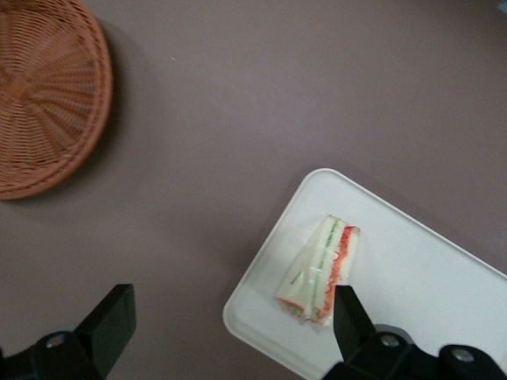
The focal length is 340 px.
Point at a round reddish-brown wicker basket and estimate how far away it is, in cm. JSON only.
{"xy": [45, 59], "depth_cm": 45.8}
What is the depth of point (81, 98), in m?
0.455
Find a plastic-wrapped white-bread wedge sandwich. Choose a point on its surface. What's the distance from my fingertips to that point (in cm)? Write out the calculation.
Where the fingertips would meet: at (237, 289), depth ≈ 16.3 cm
Plastic-wrapped white-bread wedge sandwich: at (321, 267), depth ≈ 39.8 cm
Ahead = object depth - fingertip depth = 39.8 - 16.3 = 23.5 cm
Right of the fingertips ≈ 8.2 cm
Down from the fingertips ≈ 5.0 cm
Total distance = √(ahead² + right² + down²) = √(23.5² + 8.2² + 5.0²) = 25.4 cm
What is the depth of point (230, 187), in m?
0.468
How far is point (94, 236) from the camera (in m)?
0.479
